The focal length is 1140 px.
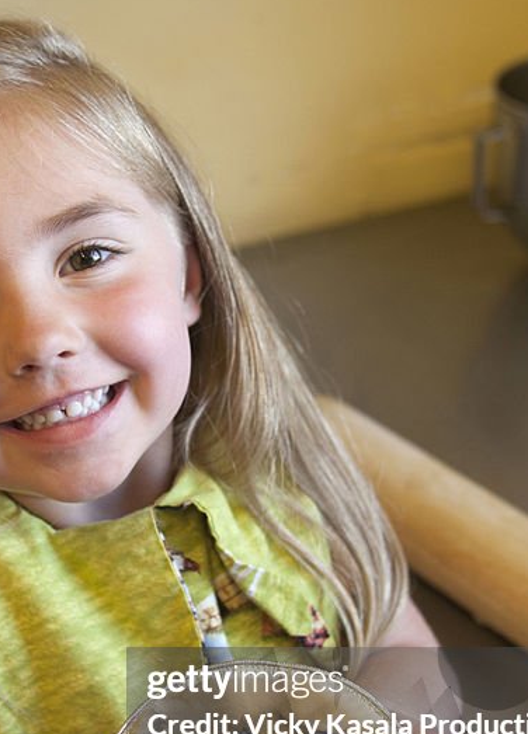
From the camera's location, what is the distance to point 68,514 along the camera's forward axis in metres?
0.75

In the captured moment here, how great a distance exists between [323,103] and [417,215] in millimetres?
212

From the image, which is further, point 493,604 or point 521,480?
point 521,480

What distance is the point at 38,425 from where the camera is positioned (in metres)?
0.64

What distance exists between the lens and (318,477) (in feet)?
2.70

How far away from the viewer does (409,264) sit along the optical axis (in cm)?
147

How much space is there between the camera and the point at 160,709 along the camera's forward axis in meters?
0.60

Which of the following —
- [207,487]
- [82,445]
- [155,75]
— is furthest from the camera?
[155,75]

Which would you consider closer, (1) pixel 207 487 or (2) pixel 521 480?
(1) pixel 207 487

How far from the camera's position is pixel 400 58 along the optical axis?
150 cm

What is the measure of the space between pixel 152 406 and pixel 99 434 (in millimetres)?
43

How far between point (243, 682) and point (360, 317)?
78 centimetres

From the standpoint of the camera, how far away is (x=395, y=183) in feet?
5.14

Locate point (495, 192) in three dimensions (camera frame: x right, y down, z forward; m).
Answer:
(0.27, -0.20, 1.39)

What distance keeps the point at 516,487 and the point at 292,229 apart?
60 cm

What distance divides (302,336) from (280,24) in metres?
0.39

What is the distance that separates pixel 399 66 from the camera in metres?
1.51

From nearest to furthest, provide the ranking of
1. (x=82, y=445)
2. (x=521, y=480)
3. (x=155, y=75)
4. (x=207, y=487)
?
(x=82, y=445) → (x=207, y=487) → (x=521, y=480) → (x=155, y=75)

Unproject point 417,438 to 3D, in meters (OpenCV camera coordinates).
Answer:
(0.15, 0.07, 1.12)

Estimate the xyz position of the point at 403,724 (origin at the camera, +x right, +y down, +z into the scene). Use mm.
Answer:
(73, 187, 586)

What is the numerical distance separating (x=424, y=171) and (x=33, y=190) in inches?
40.3

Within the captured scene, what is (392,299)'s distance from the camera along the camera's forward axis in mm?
1389
